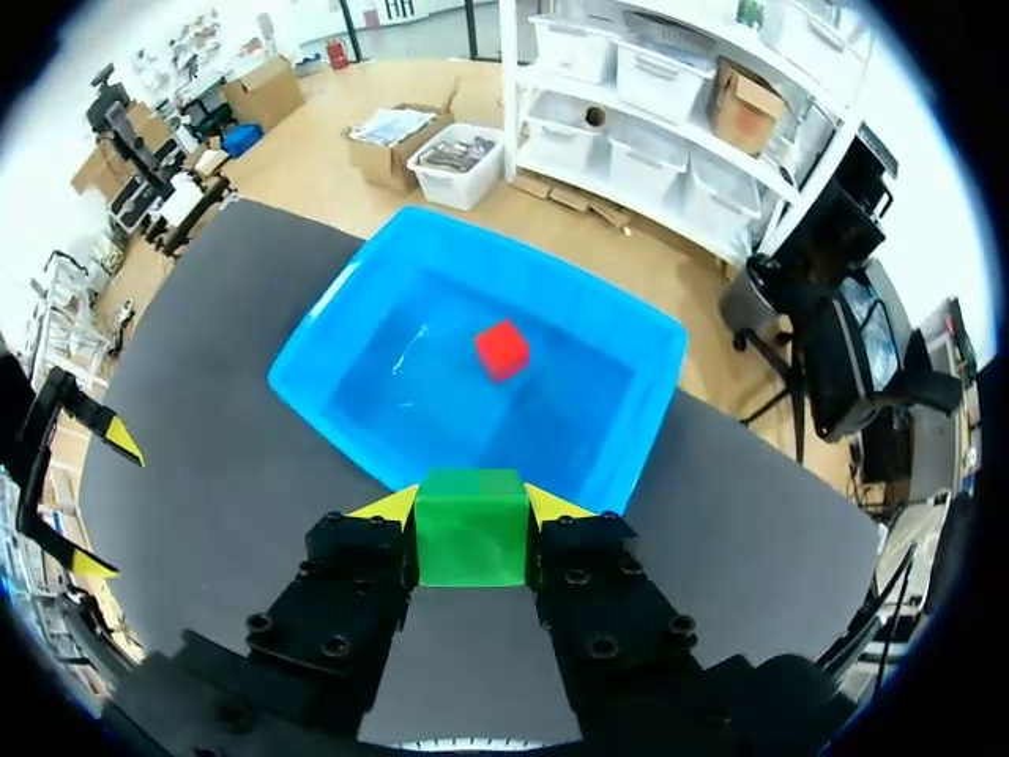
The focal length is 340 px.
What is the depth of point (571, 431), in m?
0.23
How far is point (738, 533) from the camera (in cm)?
19.2
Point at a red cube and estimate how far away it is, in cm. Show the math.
Pixel: (502, 350)
Endpoints: (483, 362), (524, 339)
Span in the image = sqrt((524 - 483)^2 + (362 - 339)^2) = 47 px
Actual span: about 3.2 cm
Distance from the camera = focal length * actual span / span in the image = 340 * 3.2 / 47 = 23.1 cm
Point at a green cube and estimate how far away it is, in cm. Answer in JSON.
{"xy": [470, 513], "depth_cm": 9.2}
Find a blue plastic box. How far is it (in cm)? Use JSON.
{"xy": [380, 369], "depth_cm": 25.9}
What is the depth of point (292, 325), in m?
0.28
